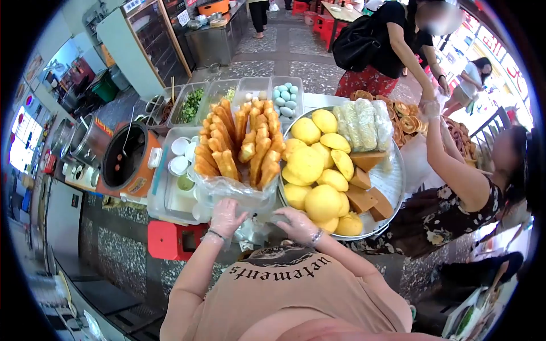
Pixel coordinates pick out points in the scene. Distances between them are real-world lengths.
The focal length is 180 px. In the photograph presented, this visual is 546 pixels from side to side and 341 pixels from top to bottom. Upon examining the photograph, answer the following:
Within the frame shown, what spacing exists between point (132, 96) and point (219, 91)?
2699mm

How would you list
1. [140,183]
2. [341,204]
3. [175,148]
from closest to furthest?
1. [341,204]
2. [140,183]
3. [175,148]

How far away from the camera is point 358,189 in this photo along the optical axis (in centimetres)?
54.4

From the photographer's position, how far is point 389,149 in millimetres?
560

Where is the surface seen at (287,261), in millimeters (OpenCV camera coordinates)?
(29, 174, 315)

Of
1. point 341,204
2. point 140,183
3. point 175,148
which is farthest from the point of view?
point 175,148

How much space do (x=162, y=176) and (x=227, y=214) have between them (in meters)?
0.489

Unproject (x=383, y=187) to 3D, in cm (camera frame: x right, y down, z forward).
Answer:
(43.9, 5.5, 59.5)

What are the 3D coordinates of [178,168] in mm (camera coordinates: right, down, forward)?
(-457, -24, 766)

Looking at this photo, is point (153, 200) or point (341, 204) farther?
point (153, 200)

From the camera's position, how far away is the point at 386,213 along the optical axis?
477mm

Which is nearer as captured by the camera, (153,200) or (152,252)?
(153,200)

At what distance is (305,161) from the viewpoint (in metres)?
0.501

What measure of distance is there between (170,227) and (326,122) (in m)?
1.119

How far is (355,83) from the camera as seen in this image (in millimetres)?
991

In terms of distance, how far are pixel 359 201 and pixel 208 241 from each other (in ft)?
1.528

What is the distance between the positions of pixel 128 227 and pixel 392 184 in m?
2.391

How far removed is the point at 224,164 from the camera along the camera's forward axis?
1.942 feet

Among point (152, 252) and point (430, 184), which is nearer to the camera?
point (430, 184)

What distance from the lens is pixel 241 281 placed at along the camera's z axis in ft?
0.844

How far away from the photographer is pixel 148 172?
0.659 meters

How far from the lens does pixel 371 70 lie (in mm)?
829

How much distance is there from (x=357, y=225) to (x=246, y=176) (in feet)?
1.616
